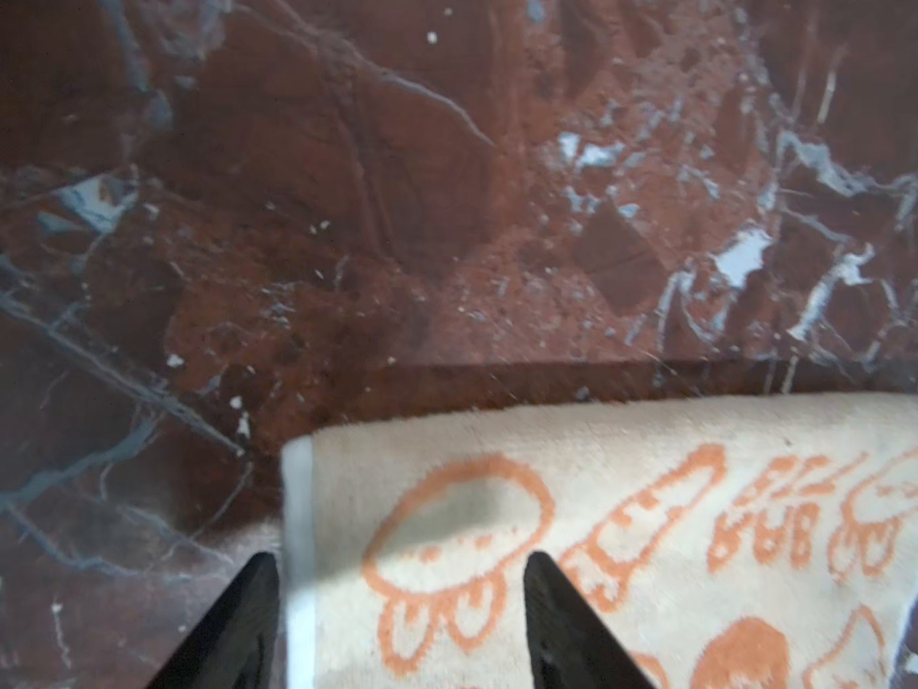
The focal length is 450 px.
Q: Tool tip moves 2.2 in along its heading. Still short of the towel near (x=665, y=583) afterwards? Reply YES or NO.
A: NO.
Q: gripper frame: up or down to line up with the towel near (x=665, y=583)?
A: You'd move down.
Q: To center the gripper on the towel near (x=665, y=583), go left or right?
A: It's right for the towel near (x=665, y=583).
